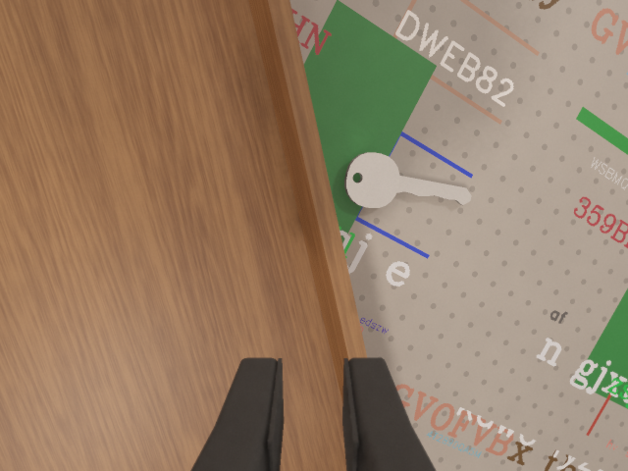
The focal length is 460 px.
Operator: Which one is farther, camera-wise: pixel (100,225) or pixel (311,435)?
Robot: pixel (311,435)
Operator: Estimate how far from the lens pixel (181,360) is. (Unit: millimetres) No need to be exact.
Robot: around 175mm
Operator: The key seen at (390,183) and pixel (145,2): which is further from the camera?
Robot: the key seen at (390,183)
